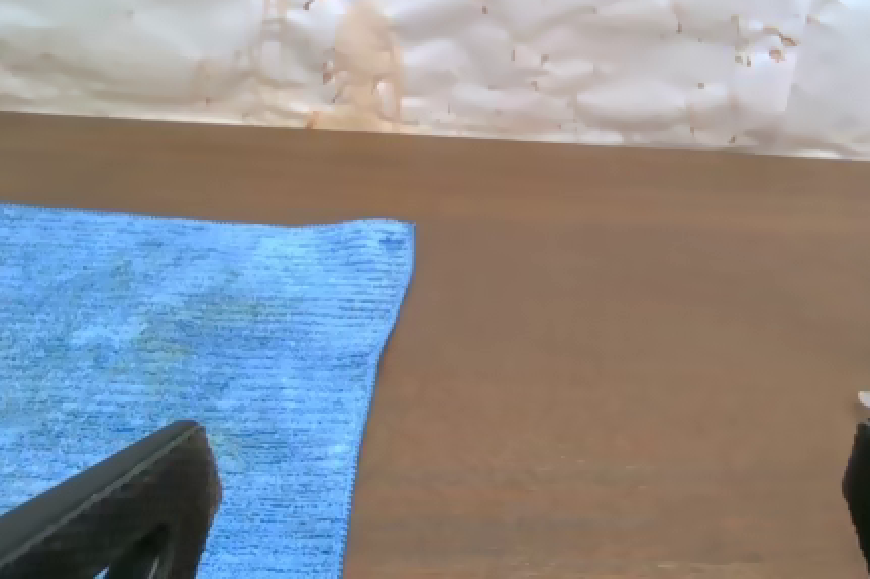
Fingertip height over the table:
17 centimeters
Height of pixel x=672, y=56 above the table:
9 centimeters
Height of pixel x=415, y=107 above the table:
2 centimeters
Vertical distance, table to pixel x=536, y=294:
0 centimeters
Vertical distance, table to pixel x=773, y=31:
11 centimeters
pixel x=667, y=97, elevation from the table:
5 centimeters
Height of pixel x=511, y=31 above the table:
10 centimeters
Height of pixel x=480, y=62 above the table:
7 centimeters
